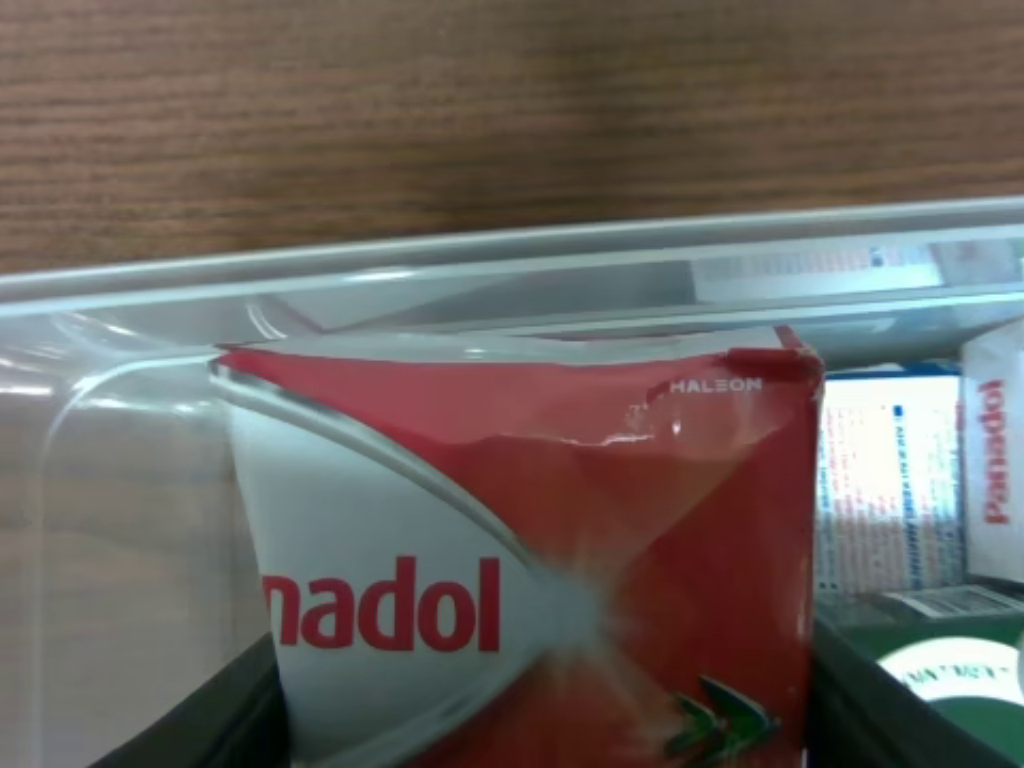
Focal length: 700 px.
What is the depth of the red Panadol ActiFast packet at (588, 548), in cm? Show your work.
True size ≈ 5.5 cm
Opposite edges: (257, 548), (811, 548)
Size in the image = 811 - 257 = 554 px
Depth = focal length × true size / size in the image = 700 × 5.5 / 554 = 6.9 cm
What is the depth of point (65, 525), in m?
0.179
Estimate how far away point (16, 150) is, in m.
0.189
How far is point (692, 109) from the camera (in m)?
0.191
